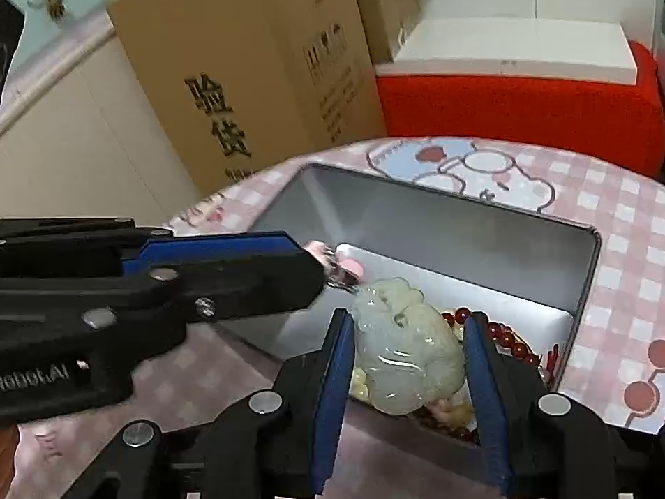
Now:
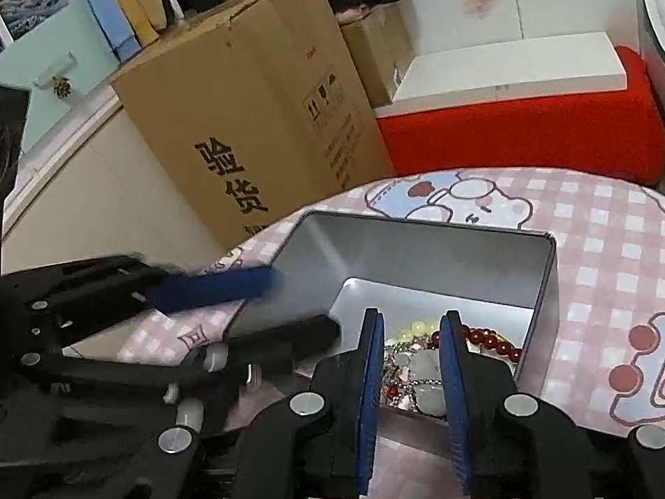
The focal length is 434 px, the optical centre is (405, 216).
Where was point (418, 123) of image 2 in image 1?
[418, 86]
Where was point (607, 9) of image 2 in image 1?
[625, 3]
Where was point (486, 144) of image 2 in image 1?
[483, 117]
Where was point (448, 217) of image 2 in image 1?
[460, 189]
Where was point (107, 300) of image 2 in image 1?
[58, 250]
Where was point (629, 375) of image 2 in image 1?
[645, 393]
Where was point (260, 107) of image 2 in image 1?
[258, 47]
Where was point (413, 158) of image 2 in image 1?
[408, 122]
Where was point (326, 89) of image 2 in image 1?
[328, 38]
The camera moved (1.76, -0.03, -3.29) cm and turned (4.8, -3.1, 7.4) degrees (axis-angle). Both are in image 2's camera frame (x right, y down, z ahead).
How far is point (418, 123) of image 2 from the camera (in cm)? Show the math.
In image 1: (418, 86)
Lens distortion: small
With the camera's turn undone = (418, 86) rotated by (-4.8, 3.1, -7.4) degrees = (427, 122)
Shift in x = 427 − 418 = 9 px, too small to triangulate
Estimated depth ≈ 112.0 cm
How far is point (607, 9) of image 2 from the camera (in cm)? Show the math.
In image 1: (625, 3)
Lens distortion: too large to triangulate
Estimated depth ≈ 108.9 cm
